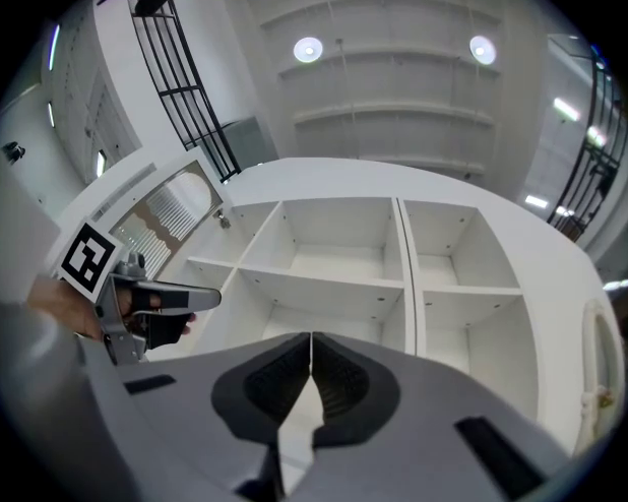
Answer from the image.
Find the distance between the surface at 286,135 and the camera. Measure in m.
3.23 metres

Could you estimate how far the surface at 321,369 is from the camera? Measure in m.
0.09 metres

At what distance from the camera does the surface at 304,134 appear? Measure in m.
3.59 metres

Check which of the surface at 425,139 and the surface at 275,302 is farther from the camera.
The surface at 425,139

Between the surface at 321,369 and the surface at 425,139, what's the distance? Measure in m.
4.91 metres

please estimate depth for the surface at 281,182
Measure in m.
1.36 metres

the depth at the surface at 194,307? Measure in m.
0.14 metres

